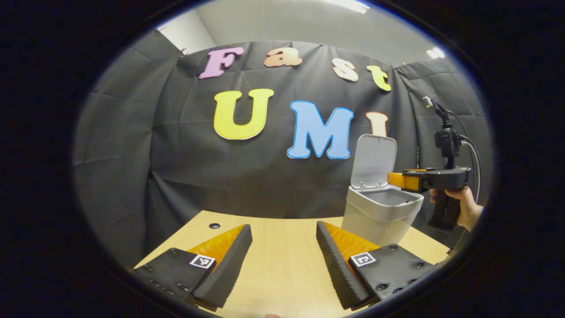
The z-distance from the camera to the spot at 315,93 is 22.7in.
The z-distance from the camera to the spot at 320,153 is 23.6in.
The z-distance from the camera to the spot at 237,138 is 23.2in.
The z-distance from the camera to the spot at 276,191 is 24.5in.
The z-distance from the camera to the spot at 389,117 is 22.8in.
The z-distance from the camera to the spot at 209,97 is 22.5in.
